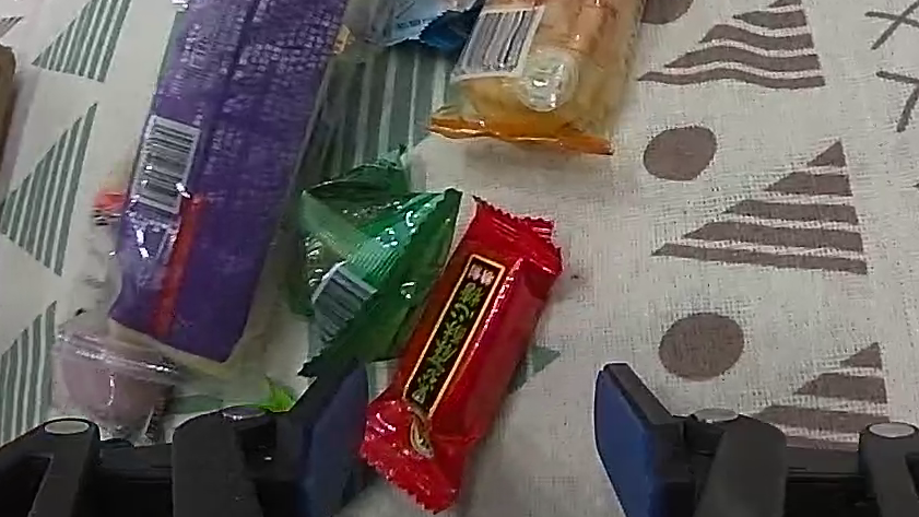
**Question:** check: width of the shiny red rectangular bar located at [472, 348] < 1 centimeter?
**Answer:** no

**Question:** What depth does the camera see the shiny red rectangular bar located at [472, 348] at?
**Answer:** 174 millimeters

